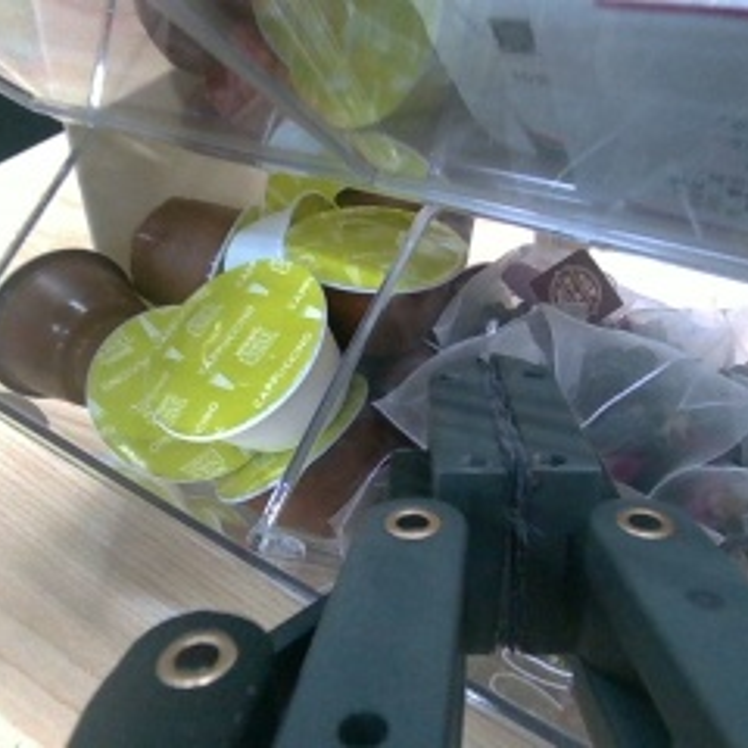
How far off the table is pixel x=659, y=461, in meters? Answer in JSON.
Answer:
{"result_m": 0.070}
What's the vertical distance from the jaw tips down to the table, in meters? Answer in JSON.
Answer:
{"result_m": 0.117}
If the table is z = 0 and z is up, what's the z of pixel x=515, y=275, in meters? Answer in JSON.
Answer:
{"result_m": 0.087}
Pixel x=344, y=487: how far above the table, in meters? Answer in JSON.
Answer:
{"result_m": 0.060}
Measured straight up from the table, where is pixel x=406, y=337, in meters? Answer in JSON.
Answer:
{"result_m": 0.083}
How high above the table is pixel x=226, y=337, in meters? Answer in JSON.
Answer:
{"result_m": 0.093}
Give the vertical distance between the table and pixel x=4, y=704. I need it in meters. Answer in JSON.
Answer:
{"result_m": 0.000}
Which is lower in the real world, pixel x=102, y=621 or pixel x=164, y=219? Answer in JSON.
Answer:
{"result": "pixel x=102, y=621"}
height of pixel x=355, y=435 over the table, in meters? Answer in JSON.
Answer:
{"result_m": 0.068}
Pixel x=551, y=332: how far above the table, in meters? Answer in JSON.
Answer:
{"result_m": 0.084}
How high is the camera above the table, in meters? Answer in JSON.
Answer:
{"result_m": 0.200}
